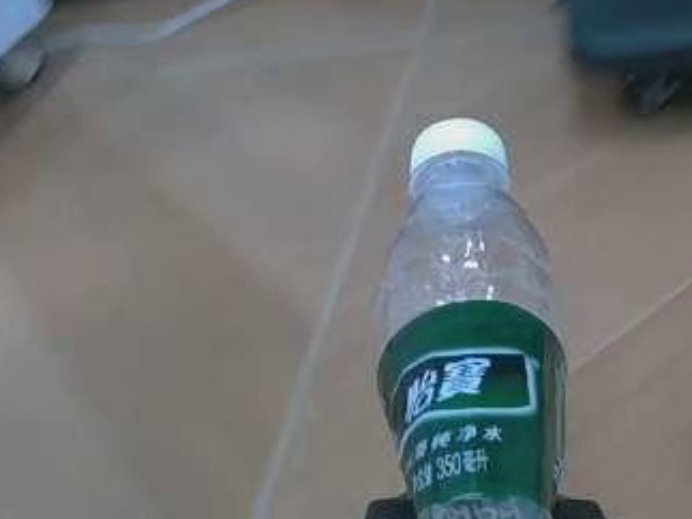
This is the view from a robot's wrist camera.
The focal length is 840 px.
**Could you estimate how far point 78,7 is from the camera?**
111.4 centimetres

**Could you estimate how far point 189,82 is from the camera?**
85.8 centimetres

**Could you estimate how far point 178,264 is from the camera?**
60.4 centimetres

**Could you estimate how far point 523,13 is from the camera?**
81.3 centimetres

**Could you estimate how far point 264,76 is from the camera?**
83.2 centimetres

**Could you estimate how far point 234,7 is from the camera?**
99.5 centimetres

